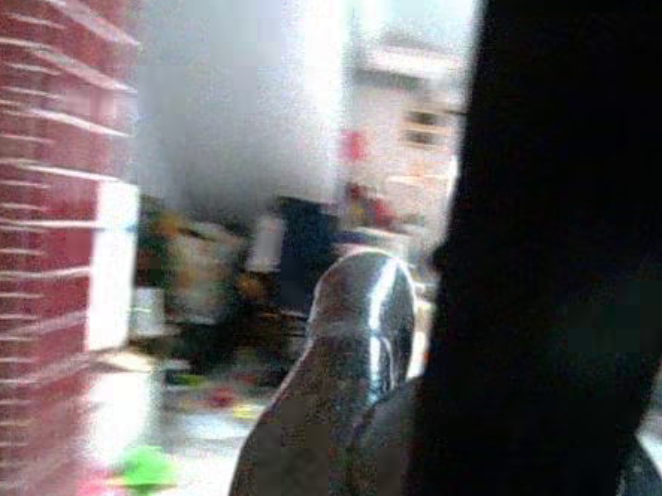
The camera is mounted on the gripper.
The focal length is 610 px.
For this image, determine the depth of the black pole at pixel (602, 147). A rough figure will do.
46 mm
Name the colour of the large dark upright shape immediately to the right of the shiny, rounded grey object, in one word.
Black
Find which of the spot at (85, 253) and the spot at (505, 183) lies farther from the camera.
the spot at (85, 253)
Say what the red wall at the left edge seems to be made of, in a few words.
Red bricks with pale mortar
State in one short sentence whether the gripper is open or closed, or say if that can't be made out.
It can't be made out whether the gripper is open or closed.
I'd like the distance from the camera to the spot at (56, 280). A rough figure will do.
585 mm
